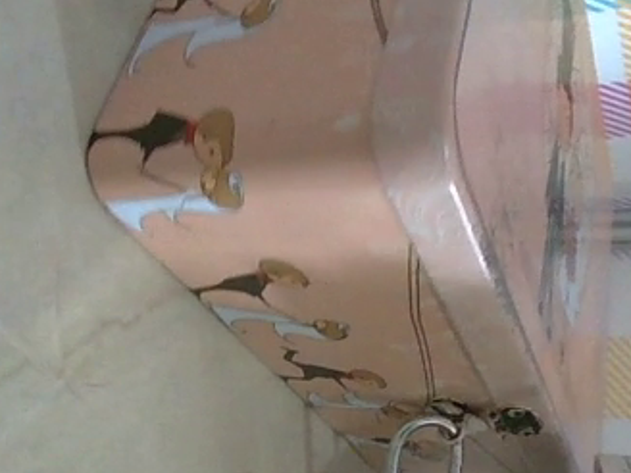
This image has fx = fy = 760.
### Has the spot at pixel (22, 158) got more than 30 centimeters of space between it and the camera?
No

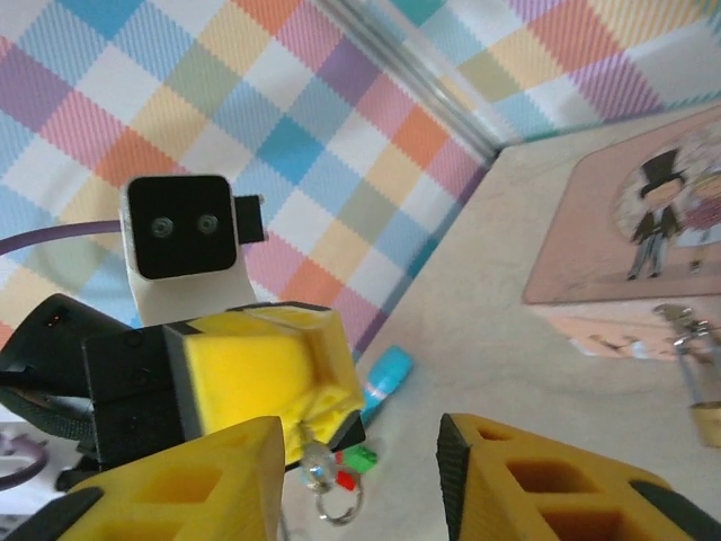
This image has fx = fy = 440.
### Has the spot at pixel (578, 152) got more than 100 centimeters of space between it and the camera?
No

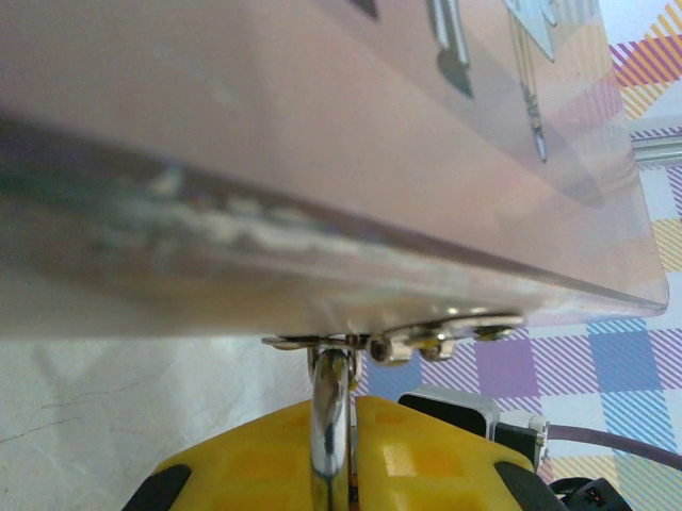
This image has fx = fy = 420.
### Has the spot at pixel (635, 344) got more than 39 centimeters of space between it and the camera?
Yes

